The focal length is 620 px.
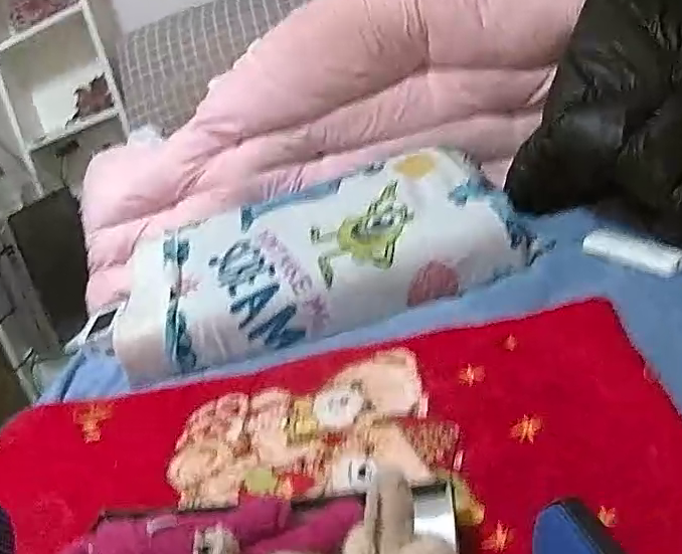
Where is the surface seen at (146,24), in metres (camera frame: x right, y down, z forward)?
(-0.483, -0.659, 1.447)

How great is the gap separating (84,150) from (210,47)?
51.0 centimetres

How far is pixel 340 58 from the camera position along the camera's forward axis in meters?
1.10

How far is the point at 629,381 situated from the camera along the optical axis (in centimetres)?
52.6

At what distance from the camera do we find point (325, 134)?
1.17m

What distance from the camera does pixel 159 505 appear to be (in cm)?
55.1

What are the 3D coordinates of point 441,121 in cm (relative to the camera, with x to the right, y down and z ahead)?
(18.9, -29.0, 112.0)

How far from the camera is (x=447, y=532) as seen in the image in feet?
1.33

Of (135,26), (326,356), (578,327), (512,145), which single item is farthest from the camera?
(135,26)

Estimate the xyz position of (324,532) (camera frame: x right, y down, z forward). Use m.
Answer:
(-0.009, 0.185, 0.424)

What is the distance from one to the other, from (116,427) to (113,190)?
0.70 meters

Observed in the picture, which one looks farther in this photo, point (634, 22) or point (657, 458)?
point (634, 22)

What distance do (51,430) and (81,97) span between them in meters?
1.11

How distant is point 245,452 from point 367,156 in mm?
691

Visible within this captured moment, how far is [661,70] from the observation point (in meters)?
0.76

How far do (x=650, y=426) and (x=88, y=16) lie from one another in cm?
148.7

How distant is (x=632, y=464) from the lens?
0.43m

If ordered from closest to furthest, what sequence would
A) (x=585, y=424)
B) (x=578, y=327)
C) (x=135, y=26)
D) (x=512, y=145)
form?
(x=585, y=424), (x=578, y=327), (x=512, y=145), (x=135, y=26)

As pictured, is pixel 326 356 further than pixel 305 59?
No

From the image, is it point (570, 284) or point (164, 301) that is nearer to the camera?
point (570, 284)

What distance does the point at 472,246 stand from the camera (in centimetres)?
83.7

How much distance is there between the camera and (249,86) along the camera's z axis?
1.17 metres

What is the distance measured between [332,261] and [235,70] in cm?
56.9
